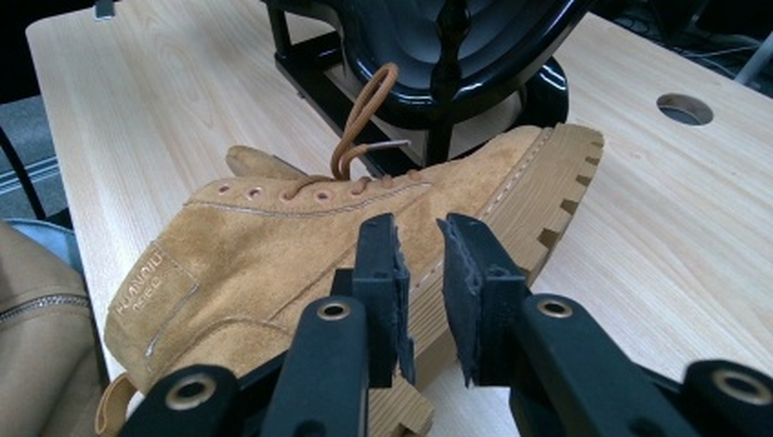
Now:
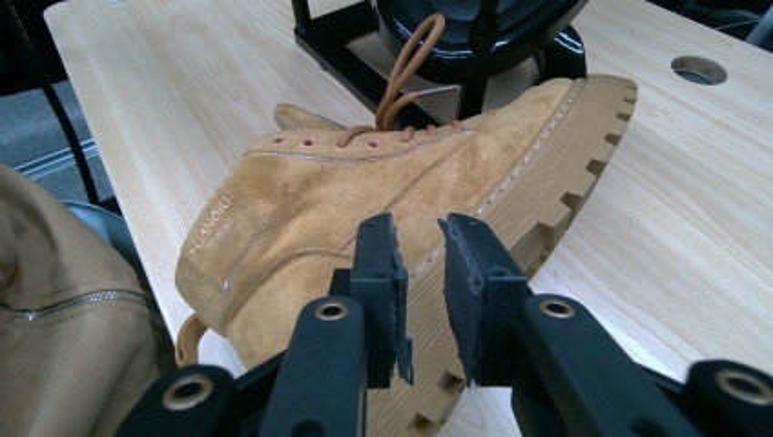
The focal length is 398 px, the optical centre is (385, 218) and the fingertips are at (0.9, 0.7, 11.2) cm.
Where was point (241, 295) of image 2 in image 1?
[166, 362]
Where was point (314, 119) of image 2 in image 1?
[266, 164]
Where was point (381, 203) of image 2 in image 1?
[320, 267]
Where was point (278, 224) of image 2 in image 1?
[210, 285]
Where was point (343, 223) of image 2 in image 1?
[277, 288]
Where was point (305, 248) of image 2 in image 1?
[234, 315]
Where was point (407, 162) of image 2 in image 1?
[354, 220]
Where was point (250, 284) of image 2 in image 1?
[176, 351]
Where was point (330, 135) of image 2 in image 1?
[278, 185]
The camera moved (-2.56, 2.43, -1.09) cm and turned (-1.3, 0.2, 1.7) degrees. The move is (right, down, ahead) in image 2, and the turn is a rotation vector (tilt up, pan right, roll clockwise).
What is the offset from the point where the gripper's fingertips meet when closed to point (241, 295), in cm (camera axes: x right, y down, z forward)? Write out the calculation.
Match in image 1: (166, 362)
Lens distortion: small
With the camera's turn undone = (166, 362) rotated by (1.3, -0.2, -1.7) degrees = (170, 359)
Shift in x = 170 - 241 = -71 px
Pixels from centre = 170 - 385 = -215 px
Depth = (focal length * move right - pixels from centre * move ahead) / shift = (398 * (-2.56) - (-215) * (-1.09)) / (-71) = (-1018.88 - 234.35) / (-71) = -1253.23 / (-71) = 17.7 cm
Right of the camera = (x - centre x) * depth / focal length = (241 - 385) * 17.7 / 398 = -6.4 cm
Down from the camera = (y - centre y) * depth / focal length = (295 - 218) * 17.7 / 398 = 3.4 cm
From the fingertips = (right, down, depth) - fingertips = (-6.4, 3.4, 17.7) - (0.9, 0.7, 11.2) = (-7.3, 2.7, 6.5) cm
Between the fingers? no
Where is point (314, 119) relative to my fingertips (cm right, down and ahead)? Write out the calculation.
Match in image 1: (266, 164)
Lens distortion: small
With the camera's turn undone = (266, 164) rotated by (1.3, -0.2, -1.7) degrees = (262, 158)
Shift in x = 262 - 314 = -52 px
Pixels from centre = 262 - 385 = -123 px
Depth = (focal length * move right - pixels from centre * move ahead) / shift = (398 * (-2.56) - (-123) * (-1.09)) / (-52) = (-1018.88 - 134.07) / (-52) = -1152.95 / (-52) = 22.2 cm
Right of the camera = (x - centre x) * depth / focal length = (314 - 385) * 22.2 / 398 = -4.0 cm
Down from the camera = (y - centre y) * depth / focal length = (119 - 218) * 22.2 / 398 = -5.5 cm
From the fingertips = (right, down, depth) - fingertips = (-4.0, -5.5, 22.2) - (0.9, 0.7, 11.2) = (-4.9, -6.2, 11.0) cm
Between the fingers? no
